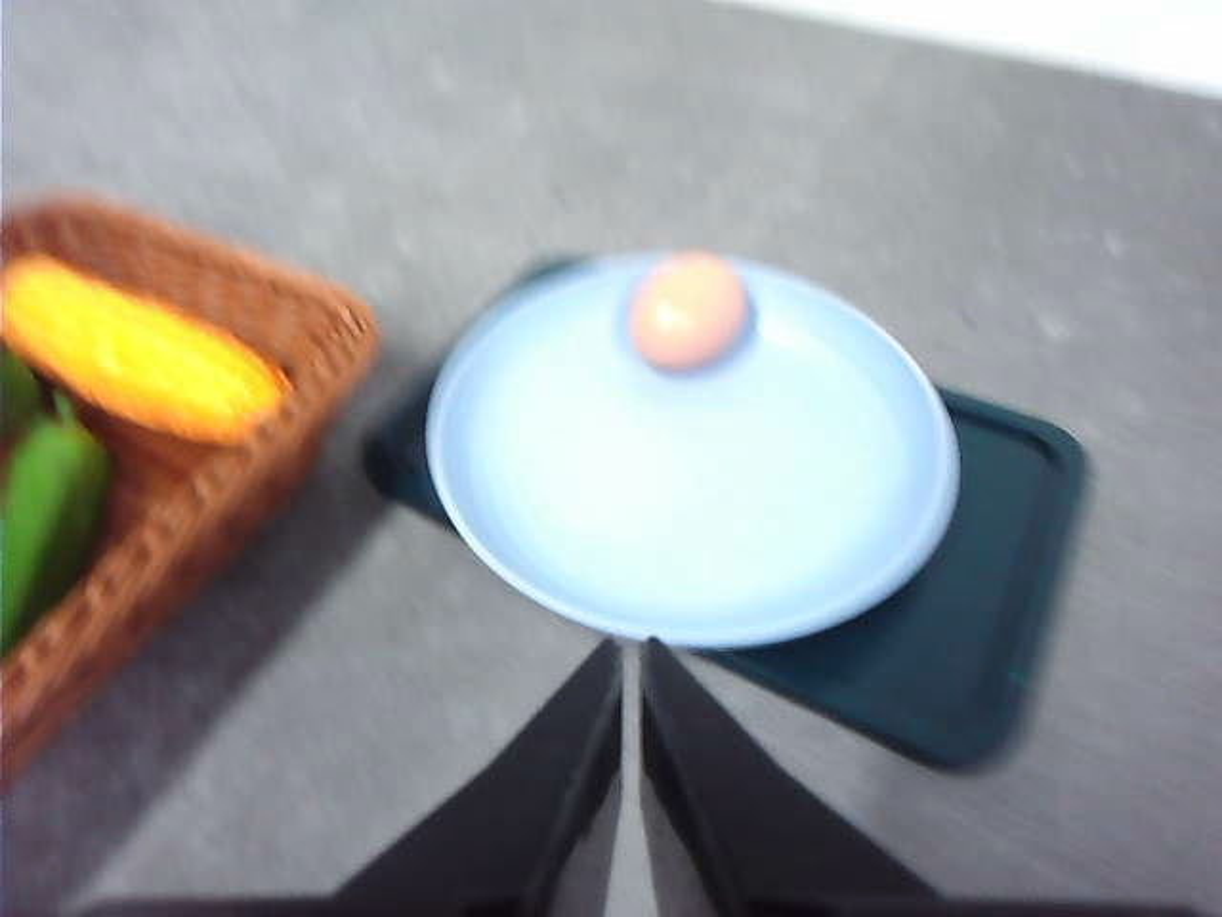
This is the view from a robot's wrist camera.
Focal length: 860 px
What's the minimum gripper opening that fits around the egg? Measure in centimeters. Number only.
5.0

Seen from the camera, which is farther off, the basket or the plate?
plate

